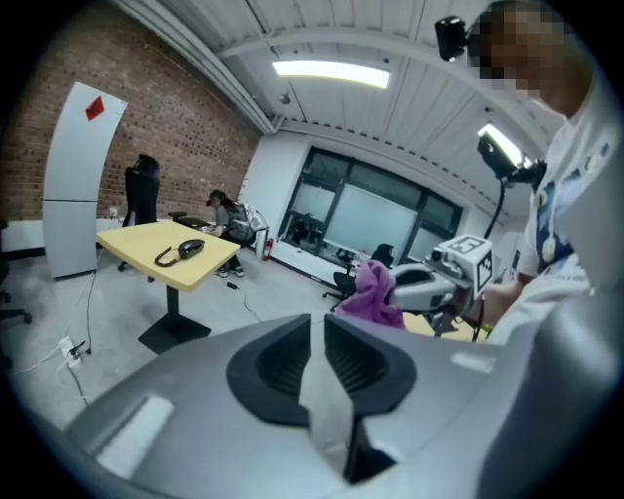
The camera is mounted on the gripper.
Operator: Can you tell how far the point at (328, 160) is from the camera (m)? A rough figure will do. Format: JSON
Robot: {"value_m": 2.8}
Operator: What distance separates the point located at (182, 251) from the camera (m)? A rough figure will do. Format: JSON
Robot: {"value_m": 0.5}
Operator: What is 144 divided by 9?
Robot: It's 16
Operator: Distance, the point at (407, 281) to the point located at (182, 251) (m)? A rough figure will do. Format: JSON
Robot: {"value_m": 0.7}
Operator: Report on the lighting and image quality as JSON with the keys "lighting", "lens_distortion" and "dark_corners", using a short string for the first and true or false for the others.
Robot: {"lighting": "bright overhead lights", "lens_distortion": true, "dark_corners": true}
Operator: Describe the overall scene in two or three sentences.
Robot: This is a wide, fisheye view of an indoor workspace with office chairs, a table and a few people. A person on the right is holding a gripper-like device next to some purple fabric, while others are in the background. Dark gripper jaws are visible at the bottom of the view.
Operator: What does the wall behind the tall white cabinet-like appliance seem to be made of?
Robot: It seems to be made of brick.
